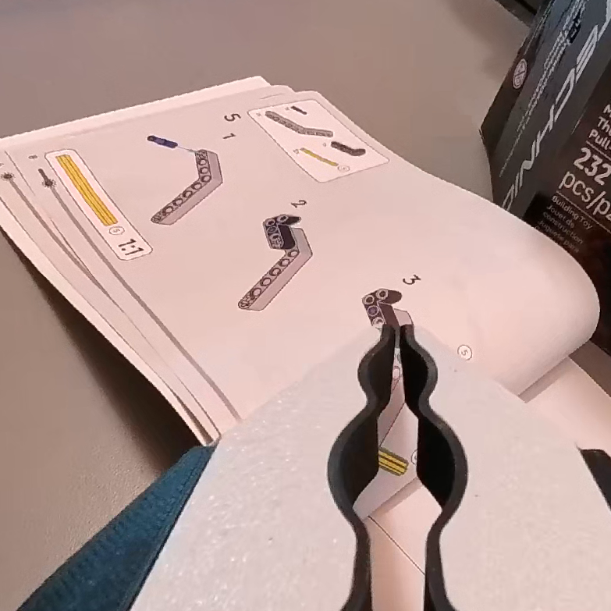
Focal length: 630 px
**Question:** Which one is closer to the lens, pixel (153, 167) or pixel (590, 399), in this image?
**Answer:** Pixel (590, 399), by the look of it.

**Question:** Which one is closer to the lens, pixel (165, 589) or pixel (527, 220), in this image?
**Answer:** Pixel (165, 589), by the look of it.

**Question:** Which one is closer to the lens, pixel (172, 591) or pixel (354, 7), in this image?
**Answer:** Pixel (172, 591), by the look of it.

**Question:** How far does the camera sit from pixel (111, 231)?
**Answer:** About 21.6 cm.

